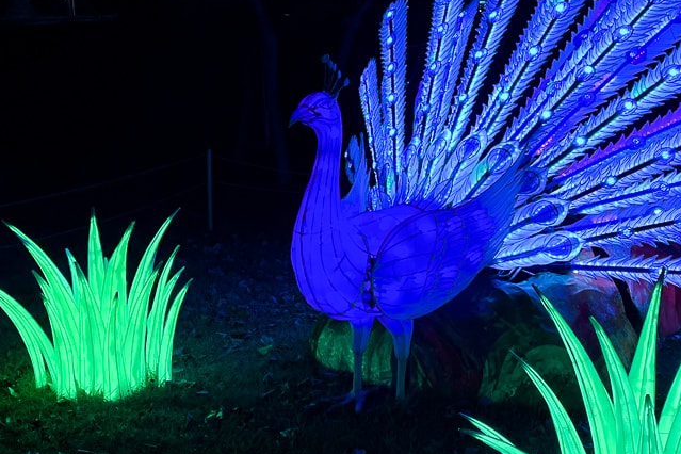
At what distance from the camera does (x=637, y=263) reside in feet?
18.4

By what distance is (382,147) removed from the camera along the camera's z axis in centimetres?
636

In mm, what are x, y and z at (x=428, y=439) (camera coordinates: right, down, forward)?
(498, 1193, 5267)

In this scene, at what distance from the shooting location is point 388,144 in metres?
6.33

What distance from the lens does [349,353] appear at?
6.49m

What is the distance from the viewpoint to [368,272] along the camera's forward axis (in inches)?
209

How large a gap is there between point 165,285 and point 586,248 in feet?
9.08

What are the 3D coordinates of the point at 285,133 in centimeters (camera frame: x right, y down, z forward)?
(-77, -132, 1346)

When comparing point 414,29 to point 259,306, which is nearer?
point 259,306

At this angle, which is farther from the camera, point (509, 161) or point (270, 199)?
point (270, 199)

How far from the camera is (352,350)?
6459 mm

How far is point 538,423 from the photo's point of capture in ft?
17.9

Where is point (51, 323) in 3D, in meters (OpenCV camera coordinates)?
(-1.82, 0.61, 6.19)

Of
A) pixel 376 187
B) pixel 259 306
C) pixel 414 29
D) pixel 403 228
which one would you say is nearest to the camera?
pixel 403 228

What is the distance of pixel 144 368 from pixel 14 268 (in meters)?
4.24

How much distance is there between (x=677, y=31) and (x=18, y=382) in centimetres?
479

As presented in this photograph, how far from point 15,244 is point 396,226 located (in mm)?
6776

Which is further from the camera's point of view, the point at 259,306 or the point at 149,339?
the point at 259,306

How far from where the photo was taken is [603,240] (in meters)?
5.71

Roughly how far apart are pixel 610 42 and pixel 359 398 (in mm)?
2630

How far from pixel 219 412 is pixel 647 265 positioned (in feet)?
9.03

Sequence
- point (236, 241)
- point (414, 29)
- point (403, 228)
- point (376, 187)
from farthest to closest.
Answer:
point (414, 29) > point (236, 241) > point (376, 187) > point (403, 228)

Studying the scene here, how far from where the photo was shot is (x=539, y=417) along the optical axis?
220 inches
